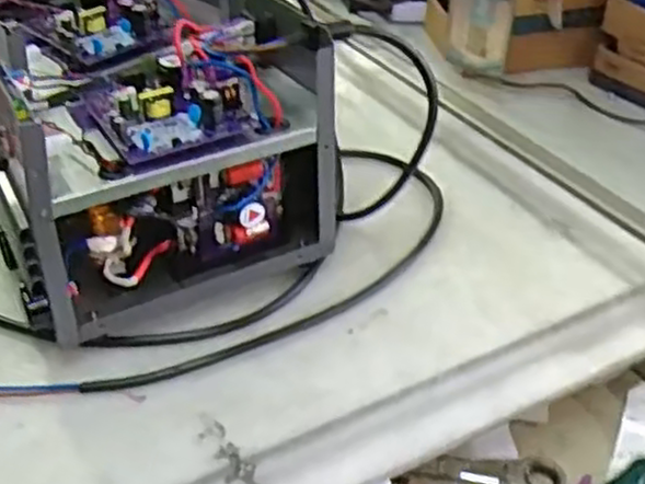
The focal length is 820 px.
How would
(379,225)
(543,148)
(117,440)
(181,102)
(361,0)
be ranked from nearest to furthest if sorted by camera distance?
(117,440) → (181,102) → (379,225) → (543,148) → (361,0)

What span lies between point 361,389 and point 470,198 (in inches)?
9.72

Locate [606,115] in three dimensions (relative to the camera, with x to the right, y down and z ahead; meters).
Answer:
(0.284, -0.129, 0.871)

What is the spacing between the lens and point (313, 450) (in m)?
0.550

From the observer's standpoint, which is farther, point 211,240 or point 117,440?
point 211,240

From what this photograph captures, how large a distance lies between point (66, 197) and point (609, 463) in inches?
17.14

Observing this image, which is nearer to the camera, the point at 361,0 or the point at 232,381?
the point at 232,381

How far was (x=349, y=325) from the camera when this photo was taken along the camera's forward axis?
2.071ft

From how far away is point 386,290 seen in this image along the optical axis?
662mm

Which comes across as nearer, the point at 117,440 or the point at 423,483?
the point at 117,440

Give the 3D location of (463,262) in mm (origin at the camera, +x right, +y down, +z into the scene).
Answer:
(114, 16, 693)

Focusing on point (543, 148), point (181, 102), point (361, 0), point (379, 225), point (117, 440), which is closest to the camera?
point (117, 440)

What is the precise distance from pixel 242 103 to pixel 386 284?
0.185 m

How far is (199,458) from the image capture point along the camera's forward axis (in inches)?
21.19

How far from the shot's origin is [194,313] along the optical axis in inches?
25.25

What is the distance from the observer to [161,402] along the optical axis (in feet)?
1.870

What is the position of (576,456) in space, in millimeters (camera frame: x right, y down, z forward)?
(187, 159, 651)

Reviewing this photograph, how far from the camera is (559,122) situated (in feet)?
2.848

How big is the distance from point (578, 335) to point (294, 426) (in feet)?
0.735

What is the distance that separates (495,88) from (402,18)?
208 mm

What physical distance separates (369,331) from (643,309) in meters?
0.207

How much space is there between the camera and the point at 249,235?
0.627 m

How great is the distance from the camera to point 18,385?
1.901ft
